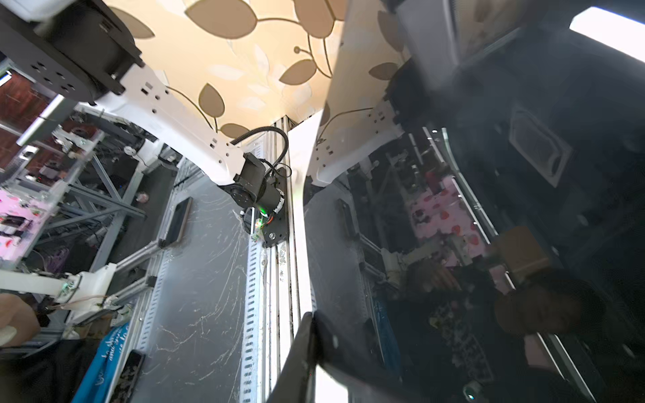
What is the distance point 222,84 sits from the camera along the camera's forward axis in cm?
63.0

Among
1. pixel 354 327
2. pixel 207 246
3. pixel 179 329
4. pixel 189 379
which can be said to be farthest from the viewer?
pixel 207 246

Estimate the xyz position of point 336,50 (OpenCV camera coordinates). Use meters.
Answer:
(0.015, -0.370, 0.613)

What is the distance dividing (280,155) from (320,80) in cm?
24.2

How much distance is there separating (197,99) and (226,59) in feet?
0.488

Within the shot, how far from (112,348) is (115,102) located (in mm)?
921

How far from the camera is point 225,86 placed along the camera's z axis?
0.636 meters

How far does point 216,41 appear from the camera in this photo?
0.553 meters

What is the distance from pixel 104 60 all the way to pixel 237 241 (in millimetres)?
400

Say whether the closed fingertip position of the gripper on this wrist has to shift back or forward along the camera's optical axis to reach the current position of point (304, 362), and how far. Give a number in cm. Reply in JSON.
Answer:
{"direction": "back", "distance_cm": 2.7}

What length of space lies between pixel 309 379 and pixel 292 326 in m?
0.376

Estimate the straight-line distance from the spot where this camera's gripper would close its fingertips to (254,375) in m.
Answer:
0.397

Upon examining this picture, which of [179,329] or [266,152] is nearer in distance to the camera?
[179,329]

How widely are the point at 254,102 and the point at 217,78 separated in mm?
110

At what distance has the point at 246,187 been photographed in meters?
0.436

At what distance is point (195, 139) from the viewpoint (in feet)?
1.168

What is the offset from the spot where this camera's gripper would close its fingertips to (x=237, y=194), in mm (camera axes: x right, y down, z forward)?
(-181, -54, 345)

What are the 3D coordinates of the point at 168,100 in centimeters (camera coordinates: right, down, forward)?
(-23.2, -12.8, 32.2)

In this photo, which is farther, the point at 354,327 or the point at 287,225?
the point at 287,225

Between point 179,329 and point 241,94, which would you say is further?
point 241,94

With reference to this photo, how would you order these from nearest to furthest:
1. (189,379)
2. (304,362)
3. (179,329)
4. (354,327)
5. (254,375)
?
(304,362) < (354,327) < (254,375) < (189,379) < (179,329)

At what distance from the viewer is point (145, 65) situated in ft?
0.975

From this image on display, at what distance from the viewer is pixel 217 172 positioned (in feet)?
1.306

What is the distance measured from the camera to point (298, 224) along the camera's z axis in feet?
1.621

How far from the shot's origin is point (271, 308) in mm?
429

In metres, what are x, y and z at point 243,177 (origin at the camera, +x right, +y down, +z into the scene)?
(-0.169, -0.035, 0.436)

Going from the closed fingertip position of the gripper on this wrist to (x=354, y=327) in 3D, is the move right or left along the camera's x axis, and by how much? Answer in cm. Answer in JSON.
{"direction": "right", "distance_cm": 3.0}
